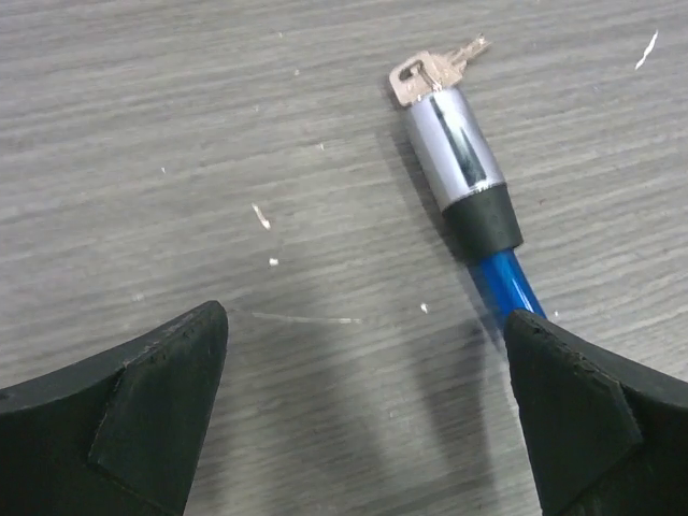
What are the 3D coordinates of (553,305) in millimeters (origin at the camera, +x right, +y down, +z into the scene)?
(76, 17, 165)

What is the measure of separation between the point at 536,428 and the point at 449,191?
79 millimetres

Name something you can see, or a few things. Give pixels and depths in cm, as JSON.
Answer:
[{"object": "silver barrel", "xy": [456, 161], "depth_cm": 15.6}]

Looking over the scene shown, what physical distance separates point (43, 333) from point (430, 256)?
133 millimetres

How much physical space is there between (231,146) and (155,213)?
0.122 feet

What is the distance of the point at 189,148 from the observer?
7.02 inches

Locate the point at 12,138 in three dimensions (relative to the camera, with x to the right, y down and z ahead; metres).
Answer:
(-0.122, -0.044, 0.177)

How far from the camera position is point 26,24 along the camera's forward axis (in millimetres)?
192

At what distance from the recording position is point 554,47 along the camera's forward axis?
200mm

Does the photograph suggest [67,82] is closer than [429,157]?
No

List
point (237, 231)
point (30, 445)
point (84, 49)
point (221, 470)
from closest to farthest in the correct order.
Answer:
point (30, 445) < point (221, 470) < point (237, 231) < point (84, 49)

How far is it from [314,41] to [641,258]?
158 millimetres

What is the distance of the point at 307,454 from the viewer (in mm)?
148

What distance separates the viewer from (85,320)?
0.158m

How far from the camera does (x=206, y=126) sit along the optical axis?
0.595ft

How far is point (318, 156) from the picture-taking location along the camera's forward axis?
179 millimetres

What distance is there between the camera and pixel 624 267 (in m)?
0.171

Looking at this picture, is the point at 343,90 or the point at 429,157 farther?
the point at 343,90
